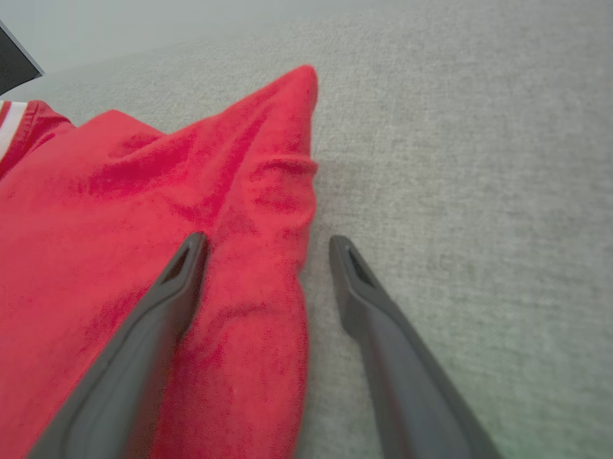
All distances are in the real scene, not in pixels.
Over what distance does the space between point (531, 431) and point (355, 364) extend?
0.04 metres

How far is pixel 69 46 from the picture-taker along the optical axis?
71.8cm

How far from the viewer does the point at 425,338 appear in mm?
82

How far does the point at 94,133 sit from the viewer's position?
0.13 metres

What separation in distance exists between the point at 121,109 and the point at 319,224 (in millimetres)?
193

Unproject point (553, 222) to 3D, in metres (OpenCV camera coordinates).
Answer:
(0.068, -0.002, 0.093)

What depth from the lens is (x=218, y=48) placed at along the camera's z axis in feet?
0.84

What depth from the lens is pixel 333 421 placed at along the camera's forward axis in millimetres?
75

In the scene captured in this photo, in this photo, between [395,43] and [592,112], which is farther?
[395,43]

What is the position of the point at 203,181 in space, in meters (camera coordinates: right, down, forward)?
(-0.037, -0.018, 0.110)

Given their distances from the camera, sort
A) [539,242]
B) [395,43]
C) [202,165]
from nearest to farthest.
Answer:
[539,242] < [202,165] < [395,43]

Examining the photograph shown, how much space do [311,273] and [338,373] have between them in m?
0.03

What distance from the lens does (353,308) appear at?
0.269 ft

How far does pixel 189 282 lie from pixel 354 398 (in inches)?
1.99

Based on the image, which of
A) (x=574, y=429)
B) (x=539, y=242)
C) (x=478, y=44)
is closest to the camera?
(x=574, y=429)

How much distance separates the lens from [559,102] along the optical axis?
0.405ft

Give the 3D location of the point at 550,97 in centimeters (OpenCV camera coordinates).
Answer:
(9.2, -5.0, 12.6)

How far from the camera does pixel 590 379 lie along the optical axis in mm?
71

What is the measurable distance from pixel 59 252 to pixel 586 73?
216mm

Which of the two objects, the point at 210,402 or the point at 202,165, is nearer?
the point at 210,402

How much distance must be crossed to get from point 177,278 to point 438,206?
0.269 ft

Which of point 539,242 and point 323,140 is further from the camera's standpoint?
point 323,140

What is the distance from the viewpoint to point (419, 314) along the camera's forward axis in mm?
85
